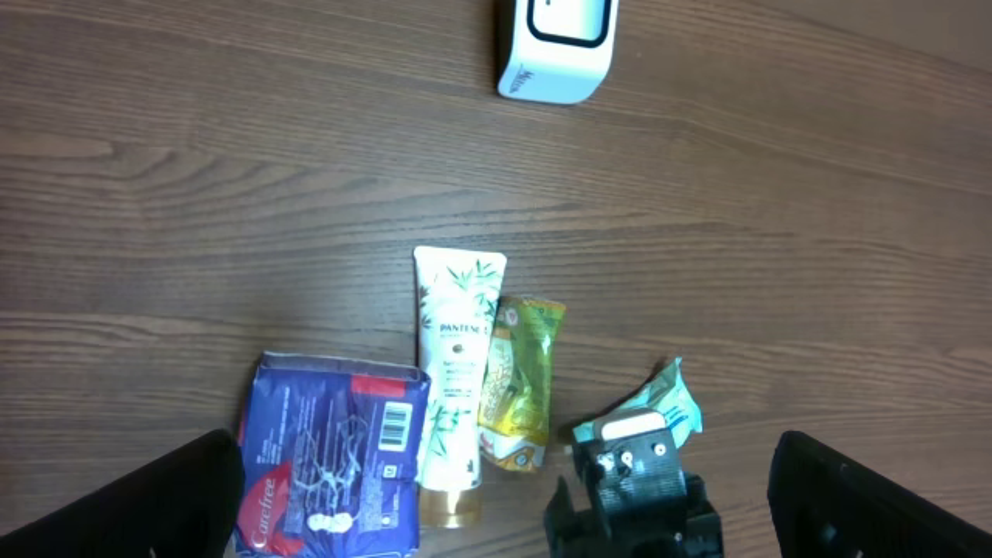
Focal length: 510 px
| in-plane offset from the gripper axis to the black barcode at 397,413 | Left 7.1 cm, down 16.7 cm |
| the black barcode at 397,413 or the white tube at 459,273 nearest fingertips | The black barcode |
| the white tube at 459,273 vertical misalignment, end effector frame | Down 10.5 cm |
